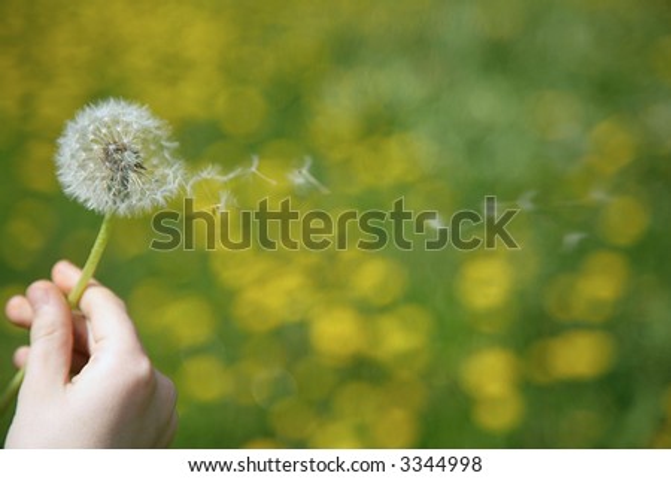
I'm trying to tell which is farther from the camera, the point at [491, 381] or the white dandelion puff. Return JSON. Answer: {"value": "point at [491, 381]"}
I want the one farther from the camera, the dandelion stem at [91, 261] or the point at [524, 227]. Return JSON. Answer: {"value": "point at [524, 227]"}
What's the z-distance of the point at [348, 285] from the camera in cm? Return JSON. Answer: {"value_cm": 75.5}
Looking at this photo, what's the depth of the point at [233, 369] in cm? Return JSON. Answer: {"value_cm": 74.5}
